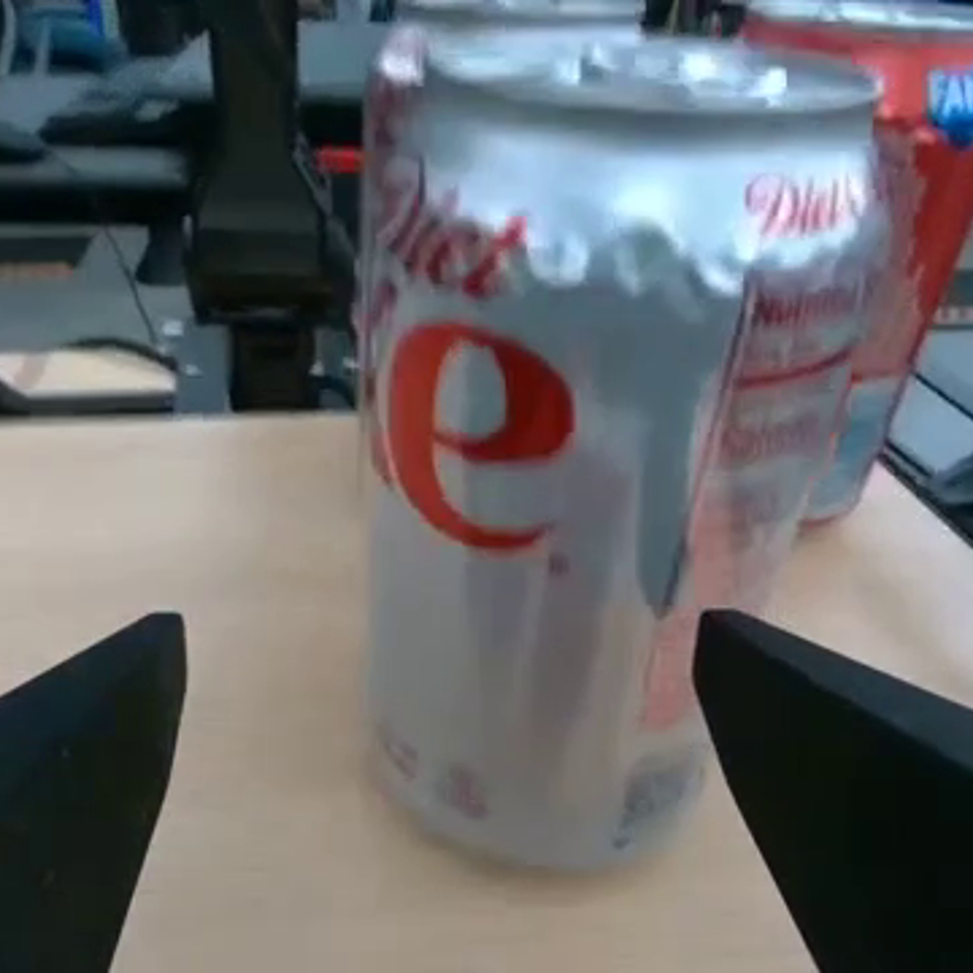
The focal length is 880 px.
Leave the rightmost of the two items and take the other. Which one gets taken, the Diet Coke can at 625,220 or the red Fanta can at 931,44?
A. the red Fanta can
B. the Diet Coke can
B. the Diet Coke can
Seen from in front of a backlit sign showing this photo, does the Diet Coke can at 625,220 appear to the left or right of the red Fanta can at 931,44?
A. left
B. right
A. left
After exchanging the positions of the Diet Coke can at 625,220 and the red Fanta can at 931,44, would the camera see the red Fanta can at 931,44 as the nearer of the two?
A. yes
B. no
A. yes
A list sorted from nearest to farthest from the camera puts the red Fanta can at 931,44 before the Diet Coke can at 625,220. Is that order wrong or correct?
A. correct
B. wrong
B. wrong
